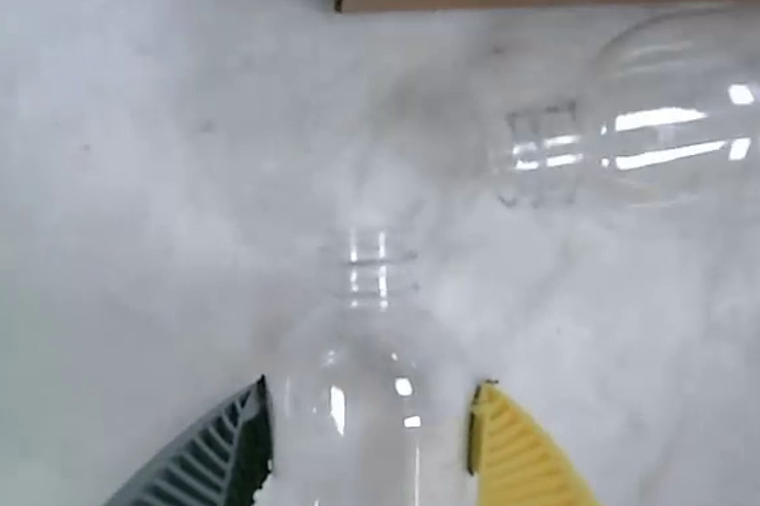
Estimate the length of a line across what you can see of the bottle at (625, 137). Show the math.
Physical size ≈ 3.7 cm
Edges: (624, 34), (626, 203)
Size in pixels = sqrt((626 - 624)^2 + (203 - 34)^2) = 169 px
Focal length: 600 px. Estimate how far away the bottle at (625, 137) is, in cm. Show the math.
Depth = focal length * physical size / size in pixels = 600 * 3.7 / 169 = 13.1 cm
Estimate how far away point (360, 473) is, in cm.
13.9
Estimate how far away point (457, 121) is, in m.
0.13
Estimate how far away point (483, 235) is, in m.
0.14
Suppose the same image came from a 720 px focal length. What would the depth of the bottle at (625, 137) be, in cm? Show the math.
Depth = focal length * physical size / size in pixels = 720 * 3.7 / 169 = 15.8 cm
